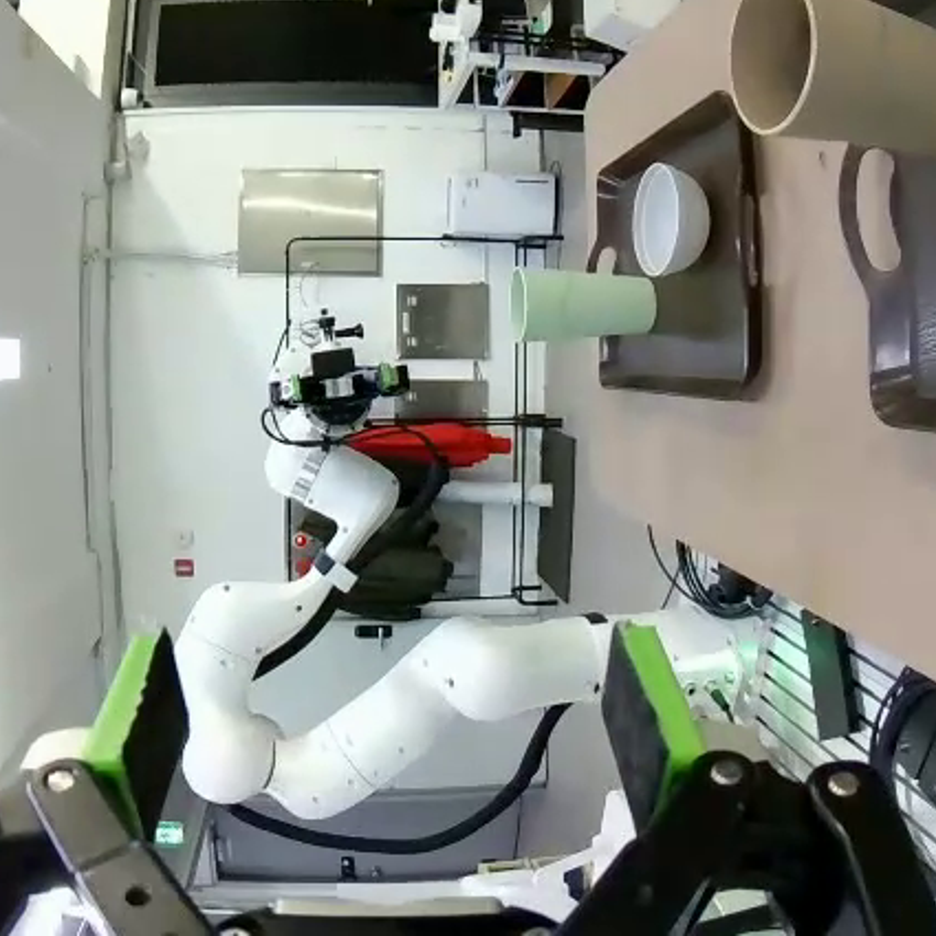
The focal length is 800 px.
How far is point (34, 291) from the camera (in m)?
3.11
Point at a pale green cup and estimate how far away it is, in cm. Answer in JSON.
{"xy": [556, 307], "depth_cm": 85.3}
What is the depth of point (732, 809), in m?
0.09
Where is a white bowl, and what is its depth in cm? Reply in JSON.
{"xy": [668, 210], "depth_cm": 75.5}
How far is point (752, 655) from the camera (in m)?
0.89
